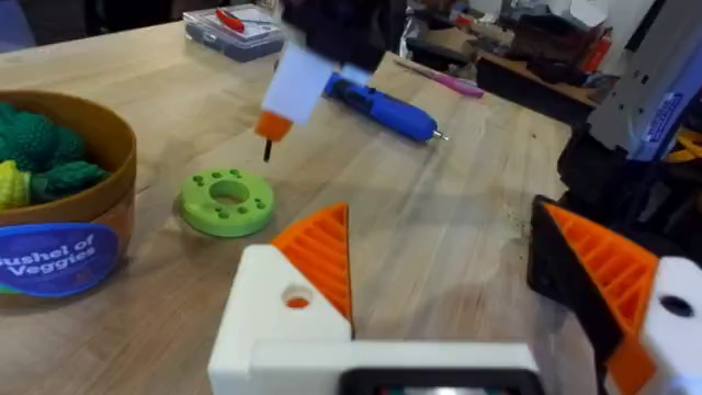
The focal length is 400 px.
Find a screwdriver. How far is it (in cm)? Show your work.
Position in the image: (378, 104)
Endpoints: (378, 123), (392, 96)
Apparent size = √((392 − 378)² + (123 − 96)²) = 30 px
Real size ≈ 4.5 cm
Depth = focal length × real size ÷ apparent size = 400 × 4.5 ÷ 30 = 60.0 cm
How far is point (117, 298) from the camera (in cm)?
29.4
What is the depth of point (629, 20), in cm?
193.8
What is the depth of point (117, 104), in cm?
49.0
